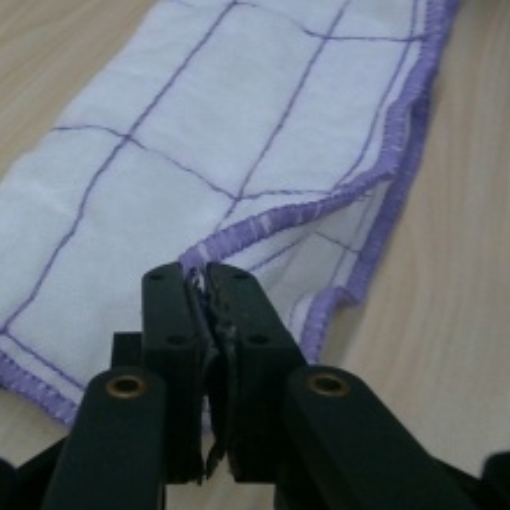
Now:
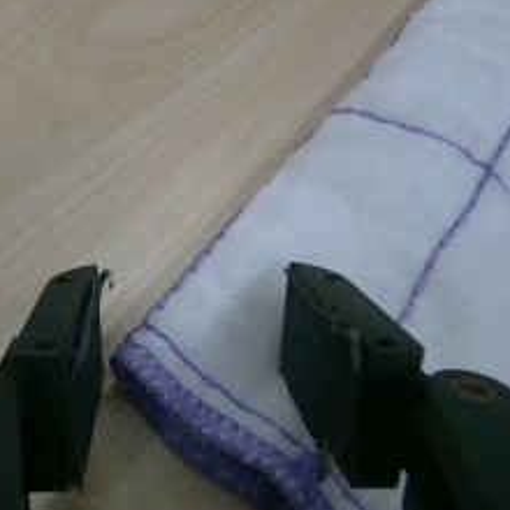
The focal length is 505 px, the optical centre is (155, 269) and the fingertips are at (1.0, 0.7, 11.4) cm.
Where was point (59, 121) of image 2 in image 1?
out of view
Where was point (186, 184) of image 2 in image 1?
out of view
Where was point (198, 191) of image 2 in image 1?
out of view
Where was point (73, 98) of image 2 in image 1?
out of view
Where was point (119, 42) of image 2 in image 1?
out of view
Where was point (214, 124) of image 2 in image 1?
out of view
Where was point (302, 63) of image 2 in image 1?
[46, 114]
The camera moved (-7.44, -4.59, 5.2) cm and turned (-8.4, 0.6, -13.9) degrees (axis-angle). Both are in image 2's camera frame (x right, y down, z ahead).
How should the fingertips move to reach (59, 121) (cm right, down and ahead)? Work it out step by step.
Match in image 1: out of view, so can't triangulate
Estimated depth ≈ 13.9 cm
Right of the camera = (x - centre x) × depth / focal length = (59 - 155) × 13.9 / 505 = -2.6 cm
Down from the camera = (y - centre y) × depth / focal length = (121 - 269) × 13.9 / 505 = -4.1 cm
From the fingertips = (right, down, depth) - fingertips = (-2.6, -4.1, 13.9) - (1.0, 0.7, 11.4) = (-3.6, -4.8, 2.5) cm
Between the fingers? no
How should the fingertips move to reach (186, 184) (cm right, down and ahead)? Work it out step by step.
Match in image 1: out of view, so can't triangulate
Estimated depth ≈ 13.3 cm
Right of the camera = (x - centre x) × depth / focal length = (186 - 155) × 13.3 / 505 = 0.8 cm
Down from the camera = (y - centre y) × depth / focal length = (184 - 269) × 13.3 / 505 = -2.2 cm
From the fingertips = (right, down, depth) - fingertips = (0.8, -2.2, 13.3) - (1.0, 0.7, 11.4) = (-0.2, -2.9, 1.9) cm
Between the fingers? no
